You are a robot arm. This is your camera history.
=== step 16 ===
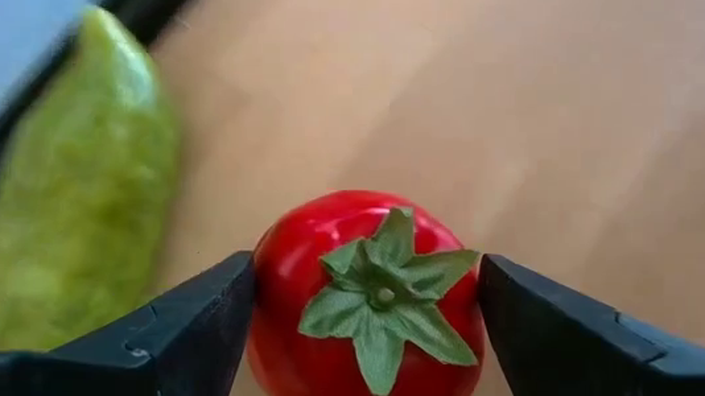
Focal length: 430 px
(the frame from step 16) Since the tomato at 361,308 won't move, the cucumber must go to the right in the image to meet it.
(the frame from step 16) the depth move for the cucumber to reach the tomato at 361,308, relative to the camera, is closer
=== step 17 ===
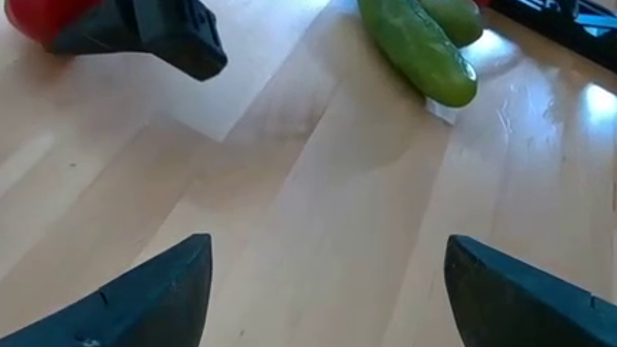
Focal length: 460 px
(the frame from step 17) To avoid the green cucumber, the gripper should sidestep left.
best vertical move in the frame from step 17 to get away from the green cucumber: down
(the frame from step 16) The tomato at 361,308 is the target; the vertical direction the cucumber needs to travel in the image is down.
